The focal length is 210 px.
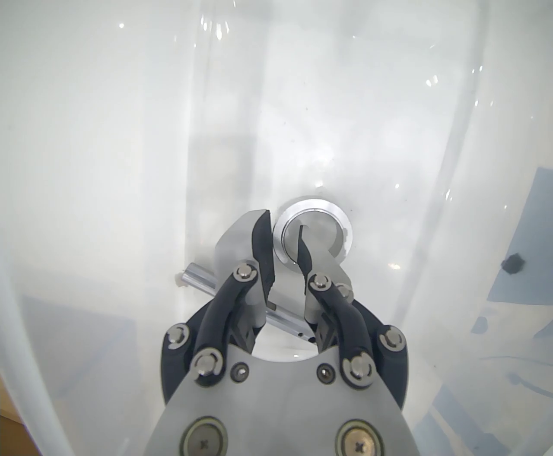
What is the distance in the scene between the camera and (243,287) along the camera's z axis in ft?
0.280

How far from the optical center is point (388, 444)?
4.4 centimetres

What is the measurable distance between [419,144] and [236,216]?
0.411 feet

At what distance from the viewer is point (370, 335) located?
0.074 meters

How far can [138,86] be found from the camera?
114mm

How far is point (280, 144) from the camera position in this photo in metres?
0.126

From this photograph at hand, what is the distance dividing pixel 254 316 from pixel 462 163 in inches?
6.24

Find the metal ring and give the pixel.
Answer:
(313, 207)

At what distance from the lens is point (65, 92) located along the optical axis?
0.376 feet

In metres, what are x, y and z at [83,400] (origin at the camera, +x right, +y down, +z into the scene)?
(-0.200, 0.176, 0.190)

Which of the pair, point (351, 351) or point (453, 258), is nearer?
point (351, 351)

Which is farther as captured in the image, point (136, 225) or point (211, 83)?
point (136, 225)

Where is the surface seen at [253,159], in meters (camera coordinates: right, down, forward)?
(-0.015, -0.044, 0.128)

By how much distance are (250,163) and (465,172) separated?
0.140 meters

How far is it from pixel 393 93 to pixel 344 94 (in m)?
0.030

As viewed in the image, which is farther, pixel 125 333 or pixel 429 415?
pixel 429 415

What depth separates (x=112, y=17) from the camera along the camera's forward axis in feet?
0.339

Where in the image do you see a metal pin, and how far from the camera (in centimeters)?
(197, 276), 14.2 centimeters

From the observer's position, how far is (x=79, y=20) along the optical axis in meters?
0.103
